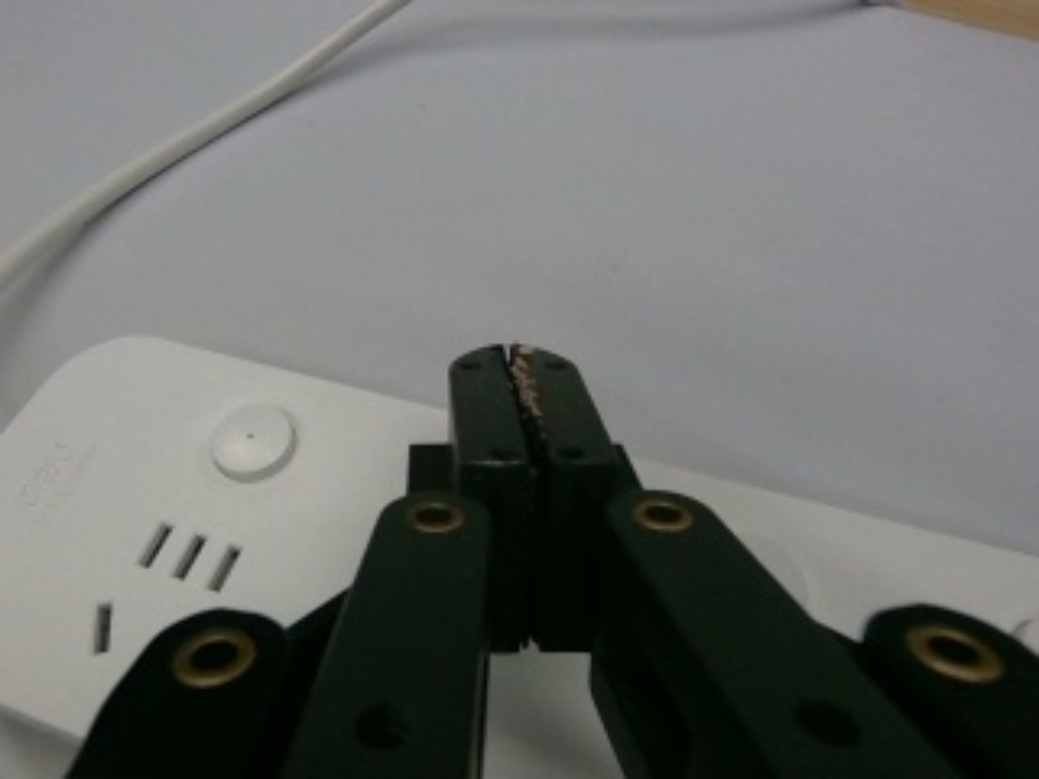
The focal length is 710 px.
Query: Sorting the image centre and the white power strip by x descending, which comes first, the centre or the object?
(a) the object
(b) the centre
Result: b
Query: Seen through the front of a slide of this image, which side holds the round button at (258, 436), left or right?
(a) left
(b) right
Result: a
